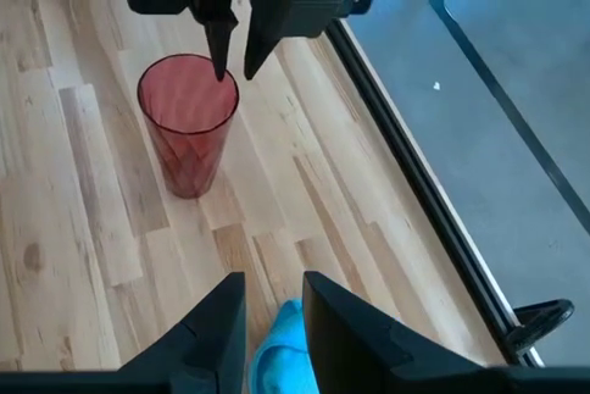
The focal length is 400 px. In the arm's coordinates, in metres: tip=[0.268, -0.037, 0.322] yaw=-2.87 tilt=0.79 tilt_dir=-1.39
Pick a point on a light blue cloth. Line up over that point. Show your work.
Light blue cloth: at (280, 378)
Going straight down, the gripper lands at: (220, 372)
Error right in the image ≈ 0.055 m
Error up in the image ≈ -0.008 m
Image right, in the arm's axes = (cos(yaw), sin(yaw)) = (cos(-2.87), sin(-2.87)) = (-0.963, -0.268)
Image up, in the arm's axes = (-sin(yaw), cos(yaw)) = (0.268, -0.963)
Move = error right × image right + error up × image up = 0.055 × (-0.963, -0.268) + (-0.008) × (0.268, -0.963) = (-0.055, -0.007) m
New position = tip + move = (0.268, -0.037) + (-0.055, -0.007) = (0.213, -0.044) m
Length of the move = √((-0.055)² + (-0.007)²) = 0.055 m
Lined up before moving (within 0.02 m)? 0.055 ≥ 0.02, so no
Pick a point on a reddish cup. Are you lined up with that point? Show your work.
Reddish cup: at (189, 103)
Going straight down, the gripper lands at: (220, 372)
Error right in the image ≈ -0.044 m
Error up in the image ≈ 0.250 m
Image right, in the arm's axes = (cos(yaw), sin(yaw)) = (cos(-2.87), sin(-2.87)) = (-0.963, -0.268)
Image up, in the arm's axes = (-sin(yaw), cos(yaw)) = (0.268, -0.963)
Move = error right × image right + error up × image up = -0.044 × (-0.963, -0.268) + 0.250 × (0.268, -0.963) = (0.109, -0.229) m
New position = tip + move = (0.268, -0.037) + (0.109, -0.229) = (0.377, -0.266) m
Length of the move = √(0.109² + (-0.229)²) = 0.254 m
Lined up (within 0.02 m)? 0.254 ≥ 0.02, so no
